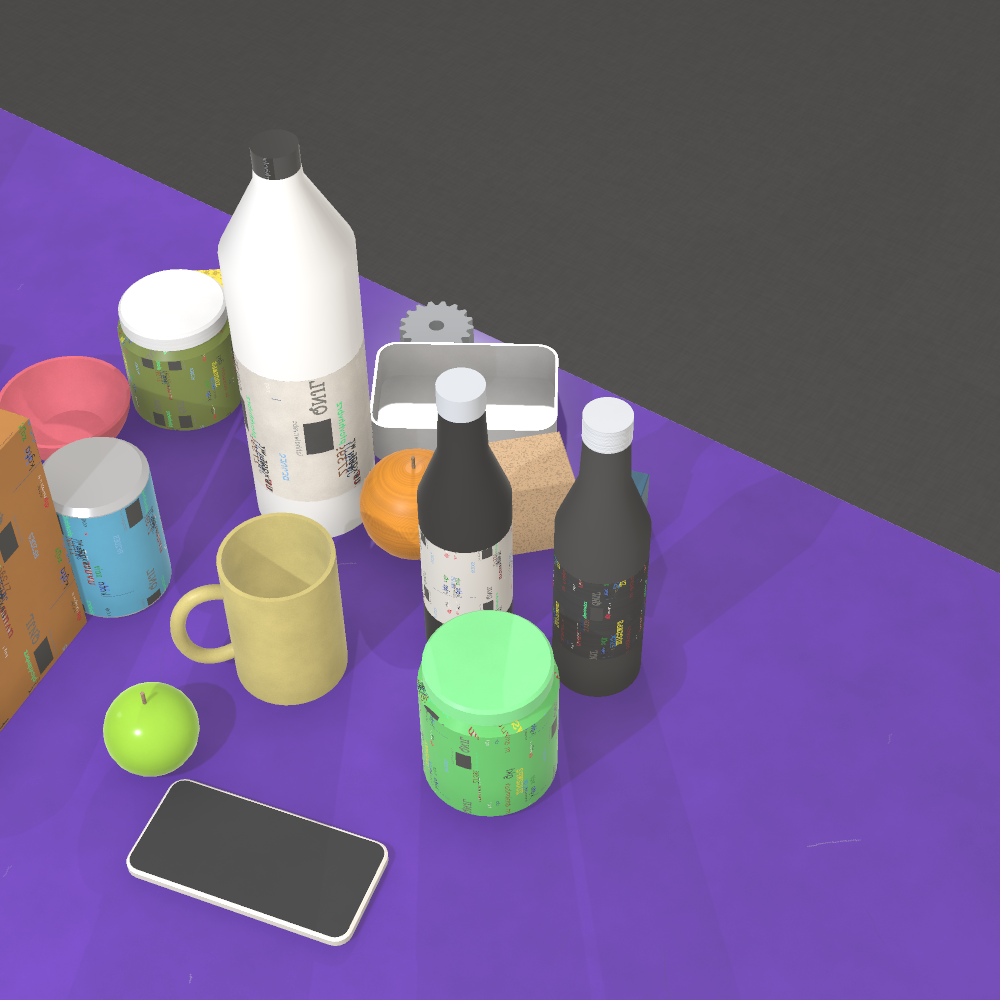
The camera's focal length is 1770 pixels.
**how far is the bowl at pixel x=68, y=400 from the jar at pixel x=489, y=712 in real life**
About 0.50 m, straight-line.

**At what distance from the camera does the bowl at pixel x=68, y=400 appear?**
Roughly 1.36 m from the viewpoint.

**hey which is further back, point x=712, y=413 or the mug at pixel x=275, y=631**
Farther: point x=712, y=413

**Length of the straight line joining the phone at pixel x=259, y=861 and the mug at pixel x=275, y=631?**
About 0.14 m, straight-line.

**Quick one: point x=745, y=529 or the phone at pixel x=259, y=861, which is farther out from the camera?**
My answer is point x=745, y=529.

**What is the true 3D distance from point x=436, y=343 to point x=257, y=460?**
It comes to 0.20 m.

